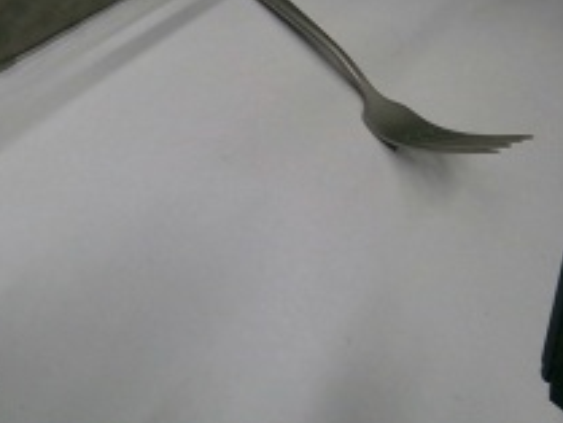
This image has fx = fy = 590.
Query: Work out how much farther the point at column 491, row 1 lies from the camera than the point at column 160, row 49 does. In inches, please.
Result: About 3.3 inches further away.
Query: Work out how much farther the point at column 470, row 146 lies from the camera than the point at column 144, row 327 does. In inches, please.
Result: About 2.5 inches further away.
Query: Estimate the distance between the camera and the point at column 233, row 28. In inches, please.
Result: It's about 10.2 inches away.
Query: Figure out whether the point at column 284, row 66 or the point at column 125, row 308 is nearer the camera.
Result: Should be the point at column 125, row 308.
